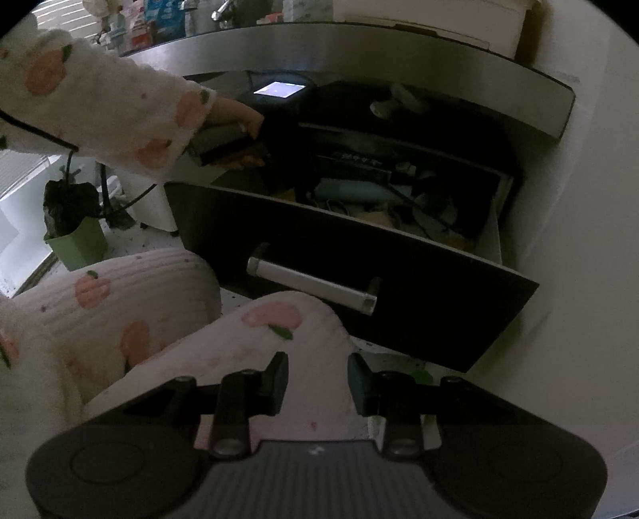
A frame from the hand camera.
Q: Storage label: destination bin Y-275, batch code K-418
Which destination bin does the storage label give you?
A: The label gives destination bin Y-275.
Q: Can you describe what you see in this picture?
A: A person in fluffy white clothes with a peach-like fruit pattern is reaching by an open dark drawer under a counter, with black gripper jaws in the foreground.
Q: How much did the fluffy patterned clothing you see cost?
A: I can't tell from the photo.
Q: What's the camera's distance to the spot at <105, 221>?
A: about 46.3 inches
